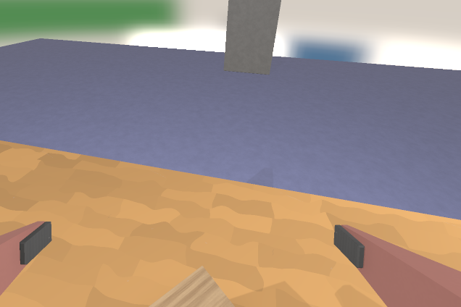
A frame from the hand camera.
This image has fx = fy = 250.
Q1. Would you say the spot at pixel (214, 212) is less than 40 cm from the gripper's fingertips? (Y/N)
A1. Y

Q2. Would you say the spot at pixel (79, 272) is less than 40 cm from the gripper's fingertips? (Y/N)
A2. Y

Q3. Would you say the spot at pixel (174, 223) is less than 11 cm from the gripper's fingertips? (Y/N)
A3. N

